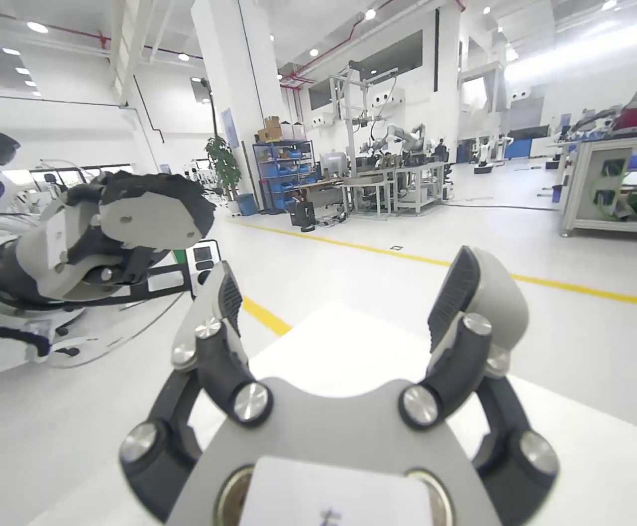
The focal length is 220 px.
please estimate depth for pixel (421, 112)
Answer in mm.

6053 mm.

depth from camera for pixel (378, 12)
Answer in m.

5.315 m.

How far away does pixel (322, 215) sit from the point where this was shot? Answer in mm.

4291 mm.

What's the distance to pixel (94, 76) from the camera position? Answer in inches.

215.0 in.

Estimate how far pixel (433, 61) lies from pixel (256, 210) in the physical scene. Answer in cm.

580.3 cm.

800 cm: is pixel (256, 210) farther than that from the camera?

No.

